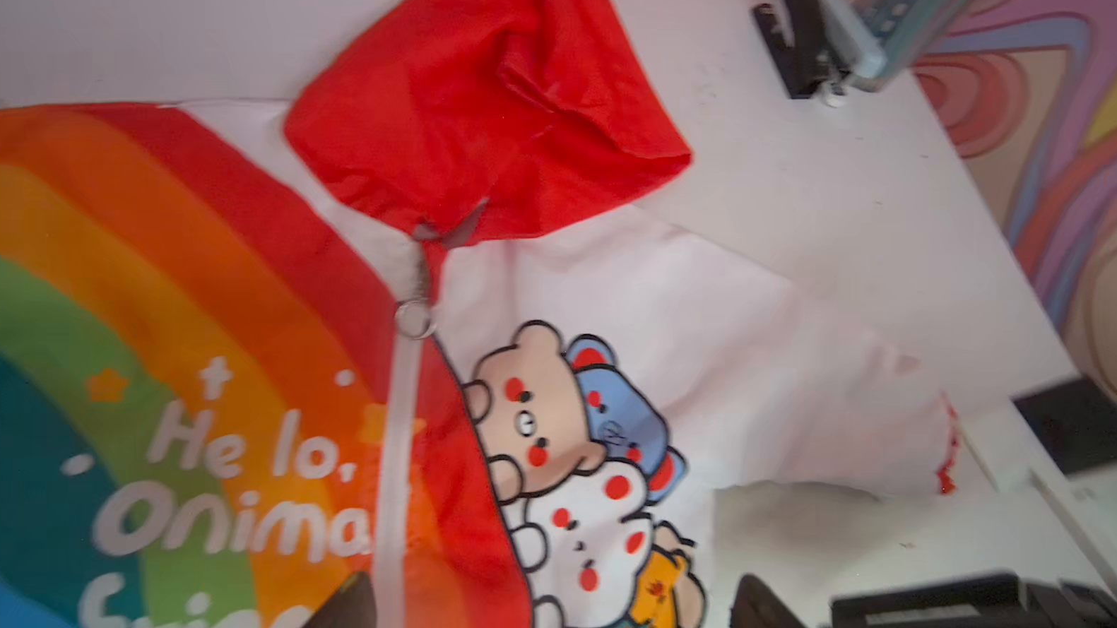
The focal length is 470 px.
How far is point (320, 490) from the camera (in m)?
0.228
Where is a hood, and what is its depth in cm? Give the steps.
Position in the image: (485, 123)
Opposite edges: (396, 7), (581, 219)
Apparent size = sqrt((581 - 396)**2 + (219 - 7)**2) = 281 px
Real size ~ 17.2 cm
Depth = focal length * real size / apparent size = 470 * 17.2 / 281 = 28.8 cm
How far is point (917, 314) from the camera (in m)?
0.409
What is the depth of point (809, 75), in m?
0.430
